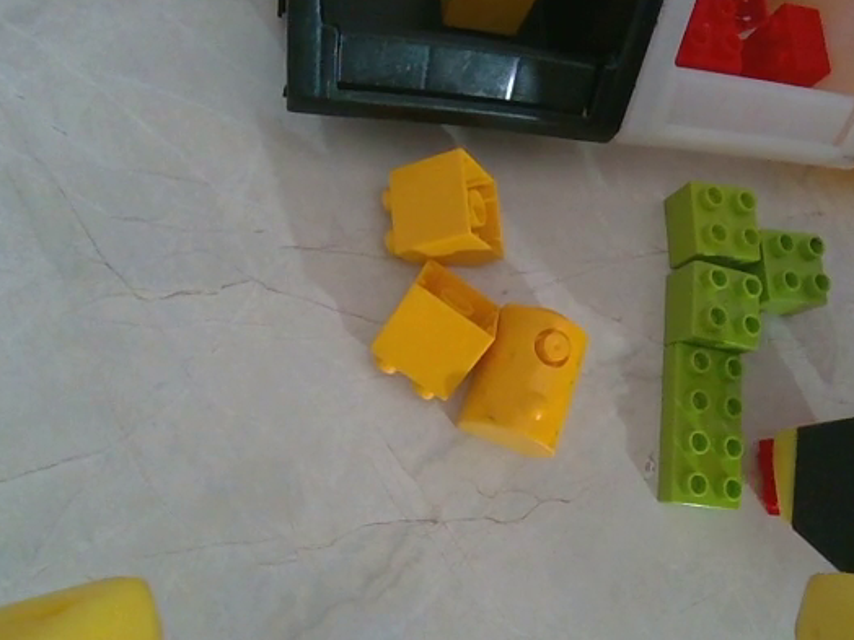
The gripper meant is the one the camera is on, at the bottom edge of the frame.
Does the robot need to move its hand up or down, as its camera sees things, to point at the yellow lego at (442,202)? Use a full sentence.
For the jaws to point directly at the yellow lego at (442,202), the camera frame direction is up.
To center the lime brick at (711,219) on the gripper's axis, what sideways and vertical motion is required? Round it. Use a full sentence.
For a straight-on approach to the lime brick at (711,219), shift the end effector 4 inches right and 1 inch up.
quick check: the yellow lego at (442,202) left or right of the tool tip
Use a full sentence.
With the gripper as reference, the yellow lego at (442,202) sits to the left.
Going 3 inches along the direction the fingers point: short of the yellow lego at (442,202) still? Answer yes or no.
yes
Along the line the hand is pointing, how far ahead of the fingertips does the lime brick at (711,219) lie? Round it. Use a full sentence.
Only counting the approach direction, the lime brick at (711,219) is forward of the fingertip plane by 8 inches.
